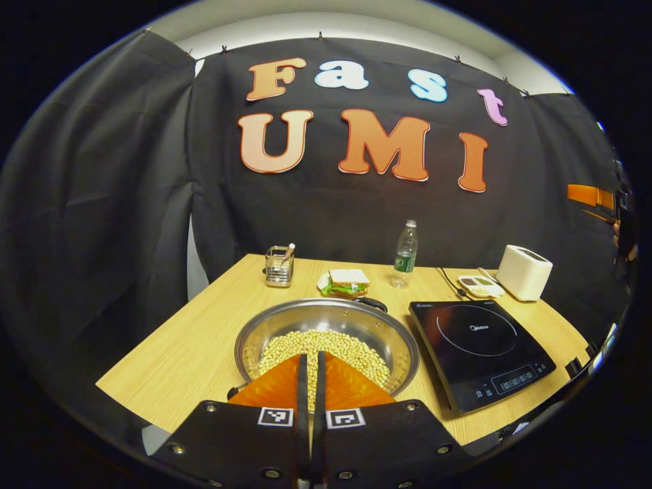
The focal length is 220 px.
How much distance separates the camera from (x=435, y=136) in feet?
2.323

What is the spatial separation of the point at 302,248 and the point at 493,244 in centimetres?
86.7

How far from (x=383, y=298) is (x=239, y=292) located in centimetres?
40.7

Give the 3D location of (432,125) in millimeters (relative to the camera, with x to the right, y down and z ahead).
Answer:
(453, -558, 692)

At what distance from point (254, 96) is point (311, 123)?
0.314 meters

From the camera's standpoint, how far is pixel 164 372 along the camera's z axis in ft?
0.744

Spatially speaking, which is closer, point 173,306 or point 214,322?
point 214,322

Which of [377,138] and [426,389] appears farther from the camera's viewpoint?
[377,138]

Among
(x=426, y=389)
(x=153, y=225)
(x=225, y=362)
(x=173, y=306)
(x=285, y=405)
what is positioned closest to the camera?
(x=285, y=405)

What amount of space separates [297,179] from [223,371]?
0.784 m

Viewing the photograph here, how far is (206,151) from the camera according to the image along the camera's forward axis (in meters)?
0.768

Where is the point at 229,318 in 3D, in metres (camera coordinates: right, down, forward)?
(-0.216, 0.191, 0.428)

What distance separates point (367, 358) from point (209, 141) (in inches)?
40.91

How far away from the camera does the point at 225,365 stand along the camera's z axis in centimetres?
28.9

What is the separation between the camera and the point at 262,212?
90.3 cm

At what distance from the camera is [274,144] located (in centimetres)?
78.6

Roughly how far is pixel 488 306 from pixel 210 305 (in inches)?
27.53

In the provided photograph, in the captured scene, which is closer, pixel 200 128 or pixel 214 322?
pixel 214 322

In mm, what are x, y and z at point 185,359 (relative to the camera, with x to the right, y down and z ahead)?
(-246, 234, 275)

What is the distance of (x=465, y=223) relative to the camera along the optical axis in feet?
2.562

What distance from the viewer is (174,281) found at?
2.448 feet

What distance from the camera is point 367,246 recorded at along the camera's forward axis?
2.972 feet

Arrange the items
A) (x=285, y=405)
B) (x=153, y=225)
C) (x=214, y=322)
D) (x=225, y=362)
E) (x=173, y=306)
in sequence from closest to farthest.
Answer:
(x=285, y=405) → (x=225, y=362) → (x=214, y=322) → (x=153, y=225) → (x=173, y=306)
